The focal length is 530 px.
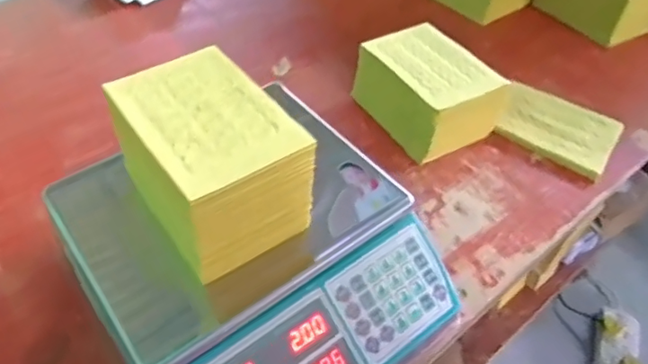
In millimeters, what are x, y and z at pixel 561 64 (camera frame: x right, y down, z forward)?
(397, -202, 938)

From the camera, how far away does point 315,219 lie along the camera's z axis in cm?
50.3

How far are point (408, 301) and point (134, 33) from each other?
611mm

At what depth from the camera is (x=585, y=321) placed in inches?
62.39

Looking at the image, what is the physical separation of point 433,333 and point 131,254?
299mm

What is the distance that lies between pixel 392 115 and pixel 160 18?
0.453 meters

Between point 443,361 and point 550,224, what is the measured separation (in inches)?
15.91

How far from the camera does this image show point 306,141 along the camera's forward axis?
428mm

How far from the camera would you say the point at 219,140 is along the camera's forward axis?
41.9 centimetres

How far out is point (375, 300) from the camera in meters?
0.509

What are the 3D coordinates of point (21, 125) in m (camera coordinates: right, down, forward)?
(-0.414, -0.077, 0.675)

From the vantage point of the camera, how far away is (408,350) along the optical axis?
538 mm

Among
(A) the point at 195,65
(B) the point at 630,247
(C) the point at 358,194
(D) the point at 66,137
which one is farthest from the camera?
(B) the point at 630,247

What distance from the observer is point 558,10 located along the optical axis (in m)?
0.997

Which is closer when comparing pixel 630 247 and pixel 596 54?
pixel 596 54

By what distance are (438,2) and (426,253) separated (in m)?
0.599

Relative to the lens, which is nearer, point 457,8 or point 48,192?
point 48,192

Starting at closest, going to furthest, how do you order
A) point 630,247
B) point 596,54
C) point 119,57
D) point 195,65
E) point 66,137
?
point 195,65, point 66,137, point 119,57, point 596,54, point 630,247

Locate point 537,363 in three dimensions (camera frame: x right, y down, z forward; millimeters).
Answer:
(537, 461, 1474)

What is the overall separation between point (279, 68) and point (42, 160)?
0.371 meters

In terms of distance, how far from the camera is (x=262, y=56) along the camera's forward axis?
843 mm

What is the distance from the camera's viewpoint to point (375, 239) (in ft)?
1.709

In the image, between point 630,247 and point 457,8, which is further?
point 630,247
